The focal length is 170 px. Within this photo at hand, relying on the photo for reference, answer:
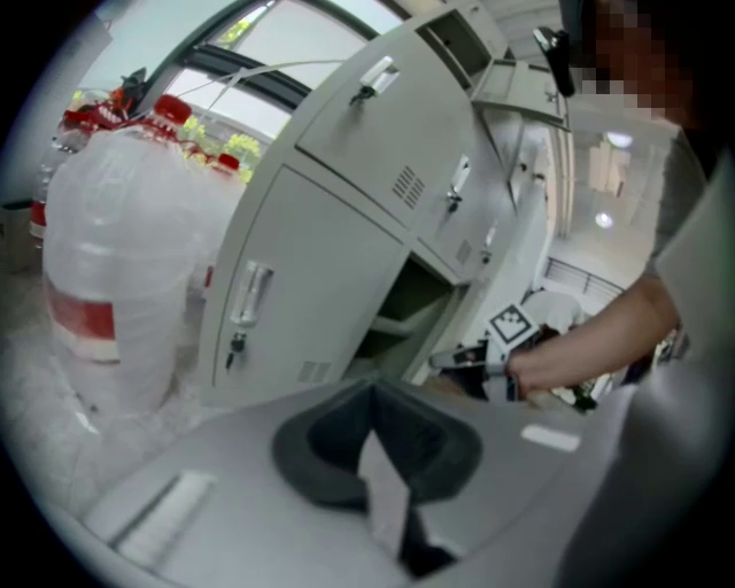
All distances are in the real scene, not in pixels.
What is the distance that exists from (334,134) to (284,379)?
469 mm

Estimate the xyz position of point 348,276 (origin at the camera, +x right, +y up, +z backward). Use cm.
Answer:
(-3.9, 3.5, -32.0)

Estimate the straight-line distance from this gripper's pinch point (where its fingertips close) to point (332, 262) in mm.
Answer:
225

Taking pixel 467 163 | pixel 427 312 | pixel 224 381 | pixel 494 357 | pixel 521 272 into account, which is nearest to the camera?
pixel 494 357

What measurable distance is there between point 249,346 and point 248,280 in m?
0.125

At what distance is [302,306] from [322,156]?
9.66 inches

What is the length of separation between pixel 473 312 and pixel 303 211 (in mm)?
784

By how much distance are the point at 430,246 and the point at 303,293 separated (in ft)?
1.000

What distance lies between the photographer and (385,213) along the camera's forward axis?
0.994 ft

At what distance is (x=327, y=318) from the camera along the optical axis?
1.098 ft

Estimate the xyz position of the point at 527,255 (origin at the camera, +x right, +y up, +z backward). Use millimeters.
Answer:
(847, 211, -725)

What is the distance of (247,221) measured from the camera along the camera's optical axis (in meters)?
0.201

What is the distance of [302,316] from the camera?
0.998 feet

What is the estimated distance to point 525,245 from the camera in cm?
65.8

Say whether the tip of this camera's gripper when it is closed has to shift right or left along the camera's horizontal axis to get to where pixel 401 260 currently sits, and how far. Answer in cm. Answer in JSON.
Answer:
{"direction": "right", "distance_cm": 6.1}

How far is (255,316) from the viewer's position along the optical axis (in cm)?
25.9

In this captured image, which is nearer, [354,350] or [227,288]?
[227,288]

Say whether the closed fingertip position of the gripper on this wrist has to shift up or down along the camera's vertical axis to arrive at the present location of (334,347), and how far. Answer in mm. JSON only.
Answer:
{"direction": "down", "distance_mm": 65}

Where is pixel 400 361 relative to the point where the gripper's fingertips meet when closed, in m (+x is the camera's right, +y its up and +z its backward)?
(0.105, -0.192, -0.500)

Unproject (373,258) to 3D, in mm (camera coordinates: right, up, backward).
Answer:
(8, 70, -332)

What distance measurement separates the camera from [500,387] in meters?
0.211

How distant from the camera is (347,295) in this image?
1.102 ft

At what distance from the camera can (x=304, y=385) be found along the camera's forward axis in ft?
1.229

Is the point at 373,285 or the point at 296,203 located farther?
the point at 373,285

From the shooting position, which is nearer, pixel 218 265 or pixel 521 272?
pixel 218 265

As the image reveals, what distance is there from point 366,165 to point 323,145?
7.8 centimetres

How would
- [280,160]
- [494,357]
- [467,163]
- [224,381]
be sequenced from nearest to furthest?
[280,160] < [494,357] < [224,381] < [467,163]
